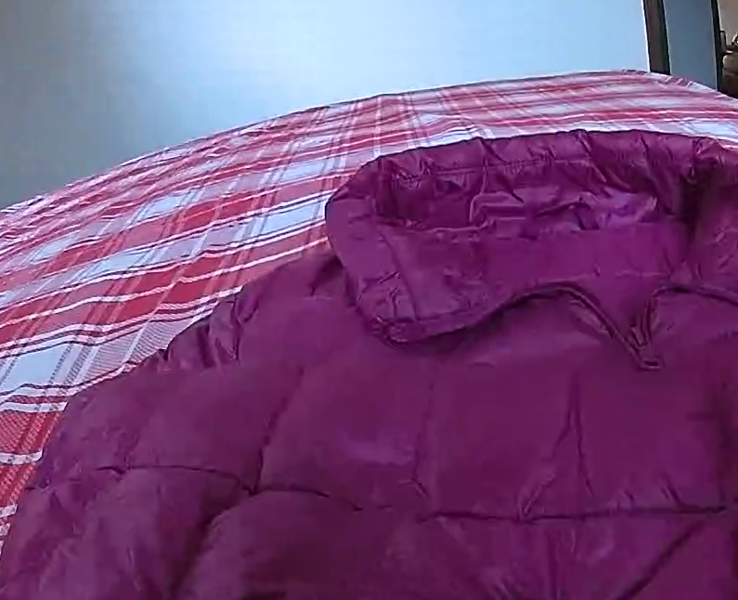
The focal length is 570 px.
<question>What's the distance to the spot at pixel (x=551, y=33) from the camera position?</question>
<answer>It's about 191.9 cm away.</answer>
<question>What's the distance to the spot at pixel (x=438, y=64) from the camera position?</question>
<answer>It's about 196.4 cm away.</answer>
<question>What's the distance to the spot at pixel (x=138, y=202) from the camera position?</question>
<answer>It's about 69.1 cm away.</answer>
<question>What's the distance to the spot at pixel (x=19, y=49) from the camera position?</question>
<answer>It's about 174.9 cm away.</answer>
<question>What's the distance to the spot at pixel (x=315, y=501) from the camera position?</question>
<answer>It's about 13.3 cm away.</answer>
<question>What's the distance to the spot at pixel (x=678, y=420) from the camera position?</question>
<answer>It's about 14.8 cm away.</answer>
